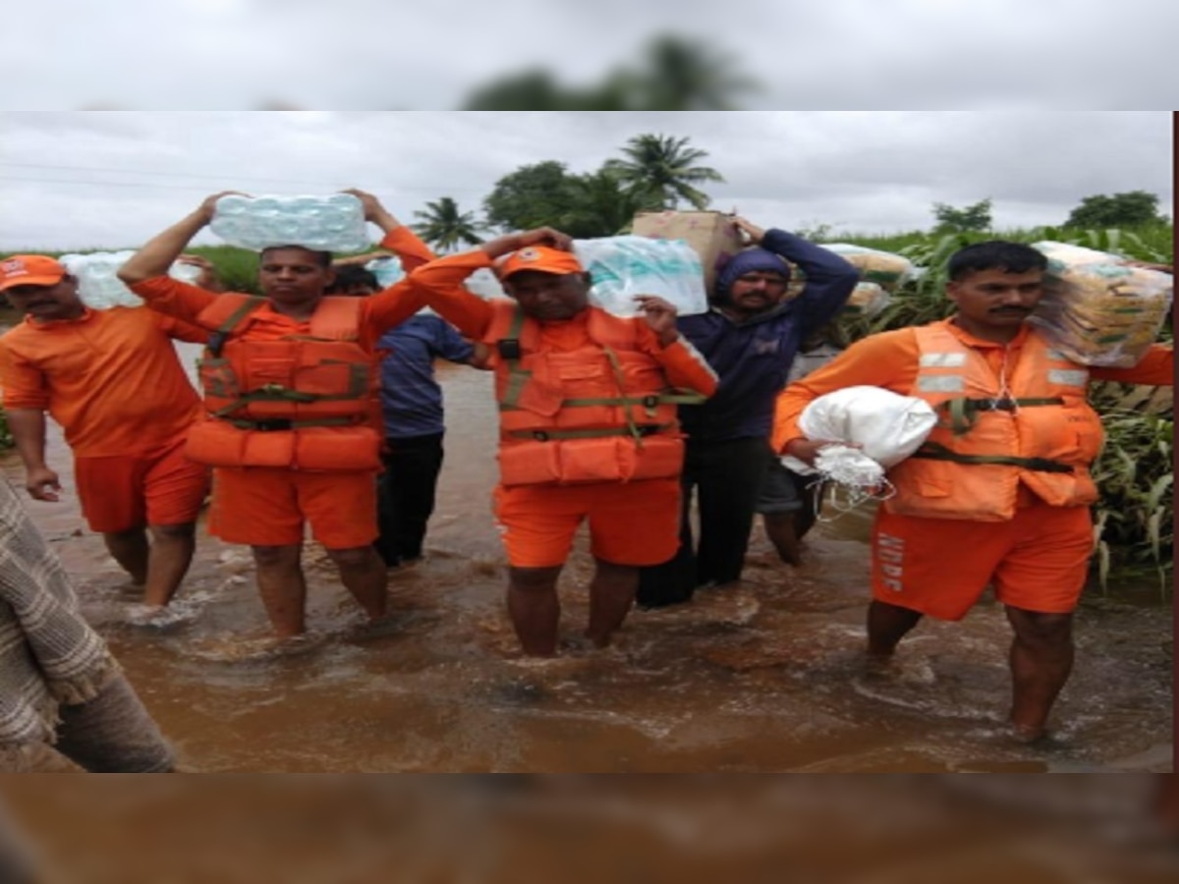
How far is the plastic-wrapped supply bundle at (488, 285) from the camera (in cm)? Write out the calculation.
Endpoints: (480, 268), (500, 299)
Physical size ≈ 13.4 cm
Apparent size = √((500 - 480)² + (299 - 268)²) = 37 px
Focal length ≈ 1050 px
Depth = focal length · physical size / apparent size = 1050 · 13.4 / 37 = 380.3 cm
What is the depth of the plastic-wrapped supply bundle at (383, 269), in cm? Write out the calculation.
Endpoints: (374, 276), (401, 260)
Physical size ≈ 15.9 cm
Apparent size = √((401 - 374)² + (276 - 260)²) = 31 px
Depth = focal length · physical size / apparent size = 1050 · 15.9 / 31 = 538.5 cm
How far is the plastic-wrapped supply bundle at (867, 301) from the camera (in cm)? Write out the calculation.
Endpoints: (846, 301), (890, 301)
Physical size ≈ 20.9 cm
Apparent size = 890 - 846 = 44 px
Depth = focal length · physical size / apparent size = 1050 · 20.9 / 44 = 498.8 cm
